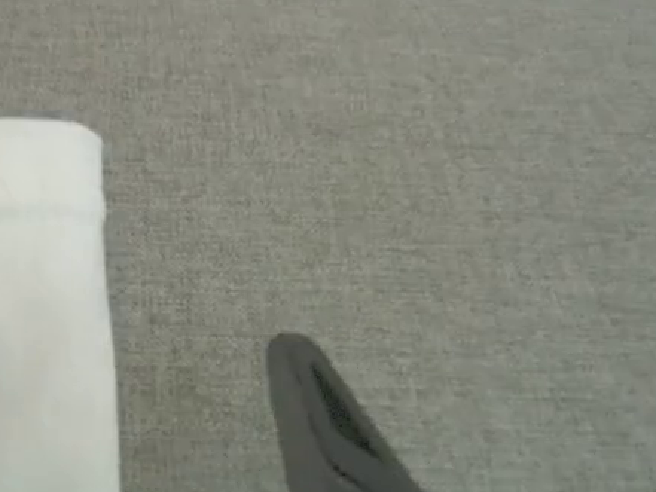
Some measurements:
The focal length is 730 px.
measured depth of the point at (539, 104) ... 17 cm
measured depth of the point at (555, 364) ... 14 cm
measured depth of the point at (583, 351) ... 14 cm
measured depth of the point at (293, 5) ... 17 cm
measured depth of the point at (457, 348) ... 13 cm
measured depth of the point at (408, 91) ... 16 cm
